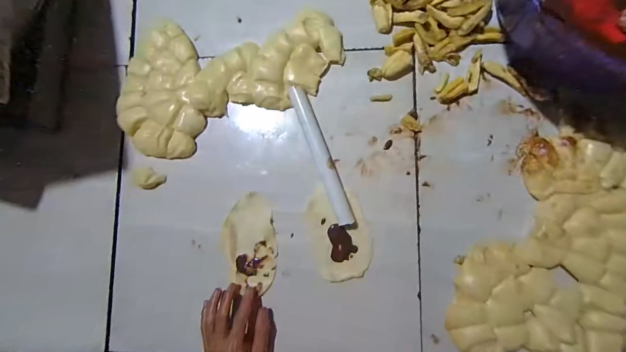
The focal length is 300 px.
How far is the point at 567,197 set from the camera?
0.424 metres

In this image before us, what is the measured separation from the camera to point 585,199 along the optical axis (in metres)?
0.421

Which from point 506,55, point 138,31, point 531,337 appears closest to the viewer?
point 531,337

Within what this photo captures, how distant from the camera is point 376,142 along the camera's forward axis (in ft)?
1.587

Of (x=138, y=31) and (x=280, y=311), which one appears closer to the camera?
(x=280, y=311)

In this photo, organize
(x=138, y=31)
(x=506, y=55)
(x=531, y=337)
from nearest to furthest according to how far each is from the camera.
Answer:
(x=531, y=337), (x=506, y=55), (x=138, y=31)

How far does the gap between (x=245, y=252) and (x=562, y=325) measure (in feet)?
1.540

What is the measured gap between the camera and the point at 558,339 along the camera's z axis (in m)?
0.416

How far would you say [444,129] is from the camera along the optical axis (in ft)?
1.548

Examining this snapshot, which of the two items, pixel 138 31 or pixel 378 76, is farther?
pixel 138 31

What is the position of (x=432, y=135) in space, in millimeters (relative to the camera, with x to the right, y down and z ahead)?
(189, -65, 473)

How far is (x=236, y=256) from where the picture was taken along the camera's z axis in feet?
1.591

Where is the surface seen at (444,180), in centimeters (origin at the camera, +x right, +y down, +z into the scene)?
(20.6, 0.7, 46.8)

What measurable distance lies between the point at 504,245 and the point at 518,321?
0.106 m

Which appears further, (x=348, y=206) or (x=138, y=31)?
(x=138, y=31)

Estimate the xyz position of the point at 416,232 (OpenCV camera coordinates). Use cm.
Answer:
(16.0, 8.8, 46.2)

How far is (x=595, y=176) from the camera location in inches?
16.35

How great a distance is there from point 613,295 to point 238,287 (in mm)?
528

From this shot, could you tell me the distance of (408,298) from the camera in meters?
0.451

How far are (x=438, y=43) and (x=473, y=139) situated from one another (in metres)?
0.162

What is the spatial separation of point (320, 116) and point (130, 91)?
320mm

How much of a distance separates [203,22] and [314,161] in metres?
0.329

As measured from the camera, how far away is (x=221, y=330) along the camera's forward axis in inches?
17.14
